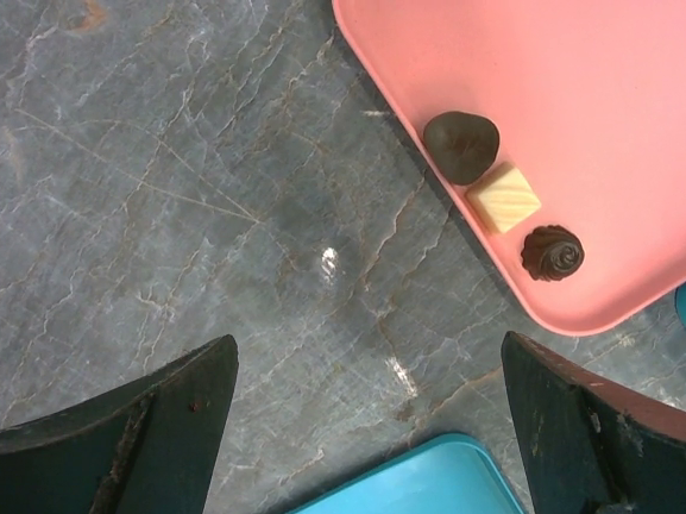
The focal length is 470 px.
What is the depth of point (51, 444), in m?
0.067
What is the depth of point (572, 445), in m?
0.098
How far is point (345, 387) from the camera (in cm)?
25.8
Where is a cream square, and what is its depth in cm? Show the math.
Position in the image: (504, 198)
Opposite edges: (479, 215), (527, 182)
Size in the image = √((527 - 479)² + (215 - 182)²) = 58 px
Actual size ≈ 2.6 cm
Depth = focal length · actual size / size in the image = 470 · 2.6 / 58 = 21.1 cm
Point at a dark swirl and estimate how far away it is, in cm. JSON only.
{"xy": [552, 252], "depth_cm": 22.2}
